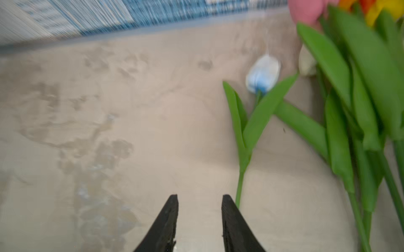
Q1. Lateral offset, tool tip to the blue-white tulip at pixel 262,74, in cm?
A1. right by 7.1 centimeters

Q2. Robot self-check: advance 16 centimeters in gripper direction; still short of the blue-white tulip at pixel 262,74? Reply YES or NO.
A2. NO

